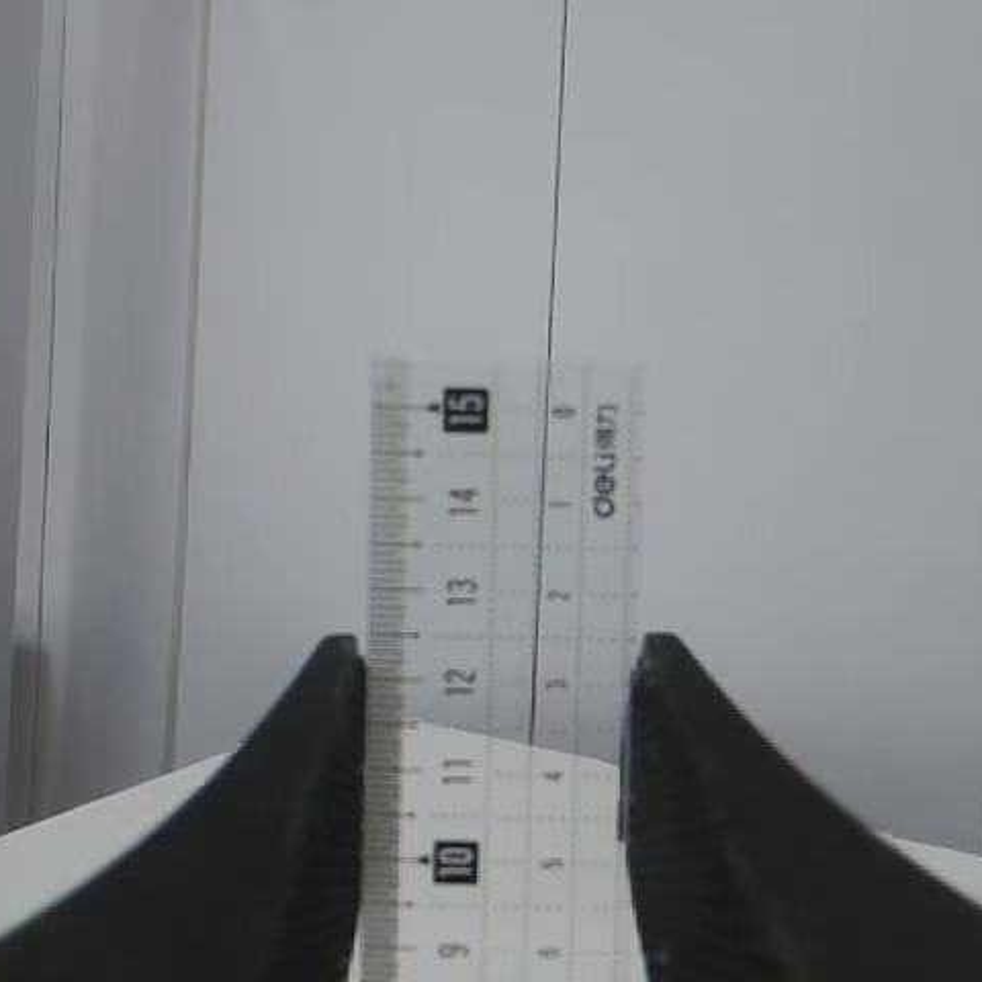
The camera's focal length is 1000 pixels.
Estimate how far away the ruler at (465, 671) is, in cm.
10.9
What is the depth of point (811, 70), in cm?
87.8
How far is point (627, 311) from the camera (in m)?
0.951
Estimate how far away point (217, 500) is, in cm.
117.8
